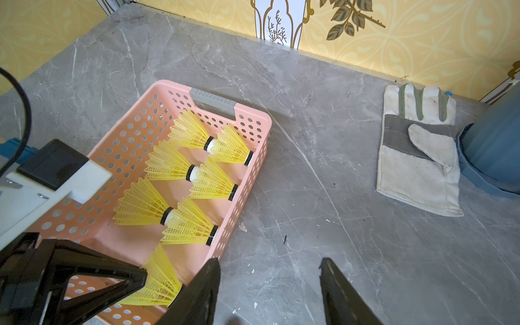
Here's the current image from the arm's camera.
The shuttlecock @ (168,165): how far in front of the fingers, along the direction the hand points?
About 19 cm along the axis.
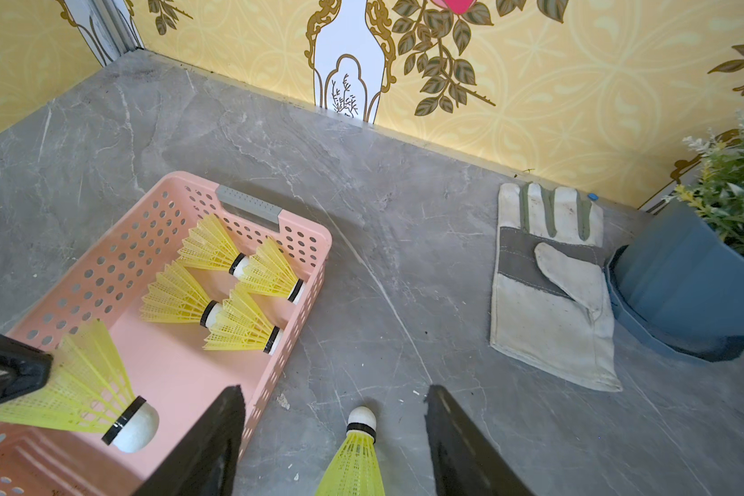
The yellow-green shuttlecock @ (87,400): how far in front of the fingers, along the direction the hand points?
About 4 cm along the axis.
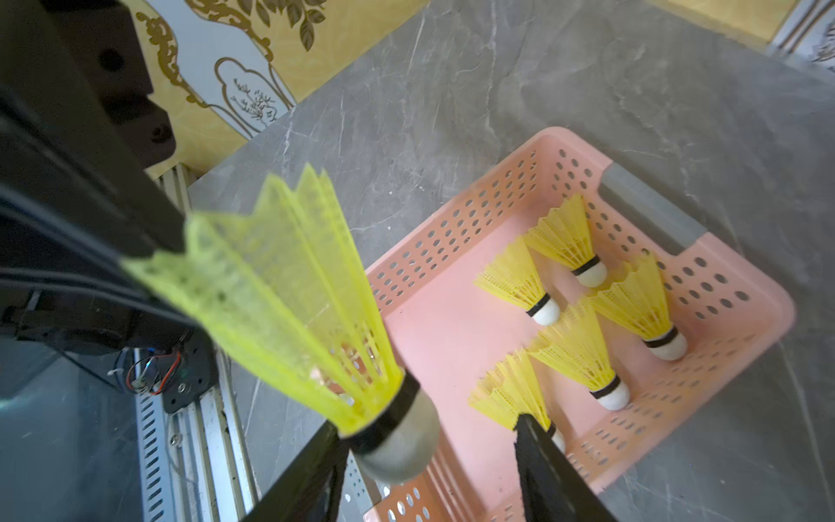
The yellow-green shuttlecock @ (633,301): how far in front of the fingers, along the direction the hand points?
About 14 cm along the axis.
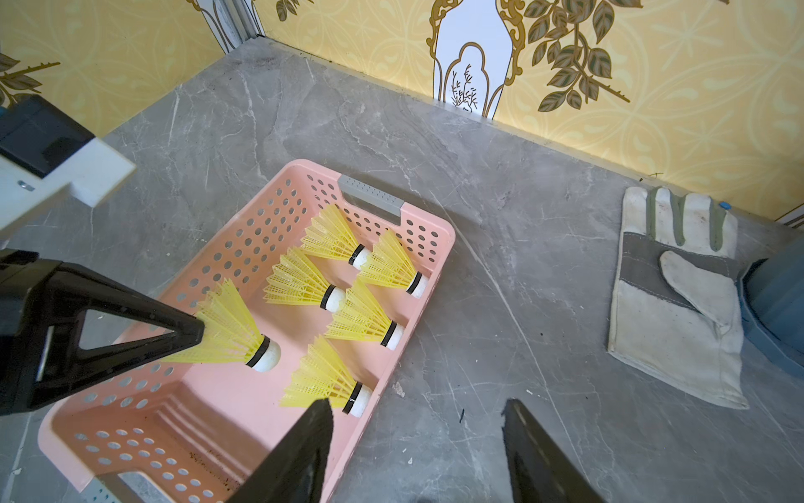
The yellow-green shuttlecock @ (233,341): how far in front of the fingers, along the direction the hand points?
About 9 cm along the axis.
